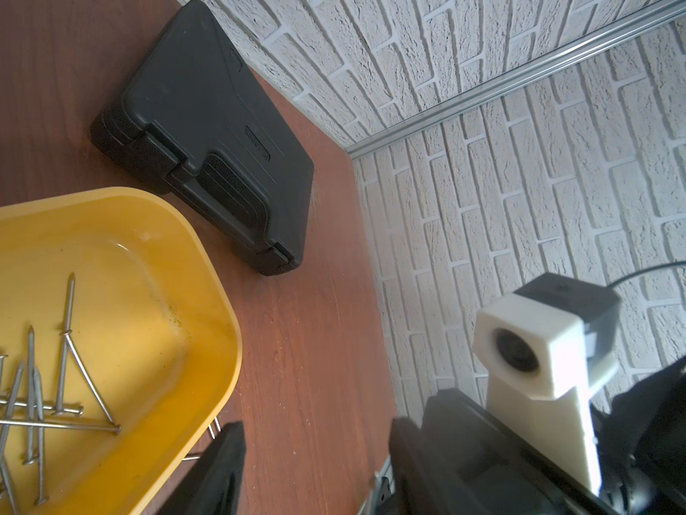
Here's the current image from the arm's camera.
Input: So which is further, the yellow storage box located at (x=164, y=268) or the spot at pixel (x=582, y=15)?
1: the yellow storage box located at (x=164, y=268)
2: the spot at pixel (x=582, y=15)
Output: 2
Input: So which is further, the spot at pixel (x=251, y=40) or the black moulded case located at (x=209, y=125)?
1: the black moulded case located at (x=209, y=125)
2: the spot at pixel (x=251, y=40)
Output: 2
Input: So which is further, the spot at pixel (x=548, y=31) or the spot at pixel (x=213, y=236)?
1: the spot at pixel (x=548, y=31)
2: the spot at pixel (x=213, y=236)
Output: 1
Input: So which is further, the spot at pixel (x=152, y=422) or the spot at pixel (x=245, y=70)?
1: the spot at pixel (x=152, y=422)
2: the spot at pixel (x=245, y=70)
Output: 2
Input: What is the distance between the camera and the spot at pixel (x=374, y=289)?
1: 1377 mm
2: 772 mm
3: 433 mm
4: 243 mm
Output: 2
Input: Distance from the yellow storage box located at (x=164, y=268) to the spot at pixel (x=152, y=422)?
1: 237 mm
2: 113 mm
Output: 2
